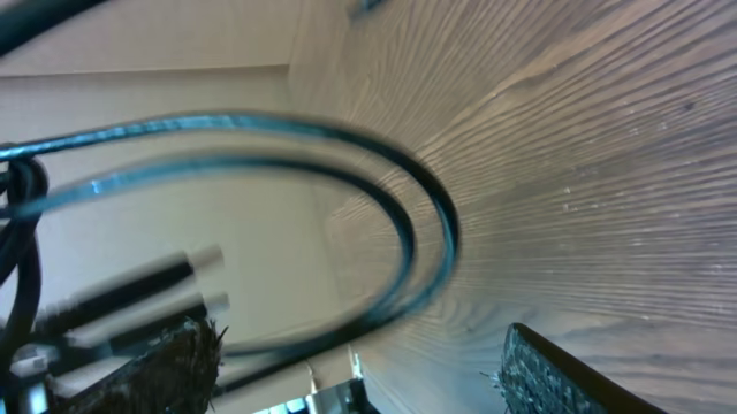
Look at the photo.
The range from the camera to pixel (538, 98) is 9.3 inches.
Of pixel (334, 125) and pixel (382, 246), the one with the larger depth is pixel (334, 125).
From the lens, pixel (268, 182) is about 35.2 inches away.
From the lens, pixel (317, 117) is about 29.2 inches away.
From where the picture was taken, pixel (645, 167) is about 7.2 inches away.
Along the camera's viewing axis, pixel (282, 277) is 33.7 inches out.
